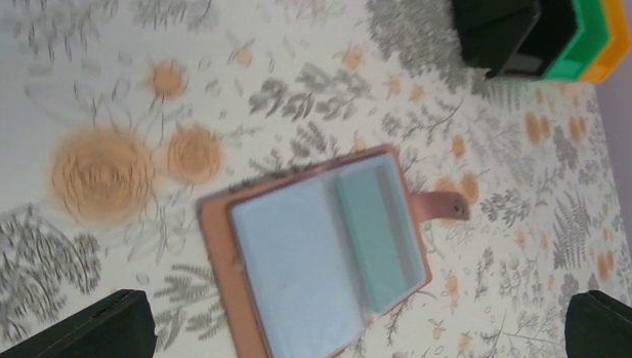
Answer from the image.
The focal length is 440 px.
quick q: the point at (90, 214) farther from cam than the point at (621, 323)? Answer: yep
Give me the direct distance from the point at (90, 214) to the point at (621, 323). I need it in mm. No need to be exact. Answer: 187 mm
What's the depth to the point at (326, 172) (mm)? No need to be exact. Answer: 269 mm
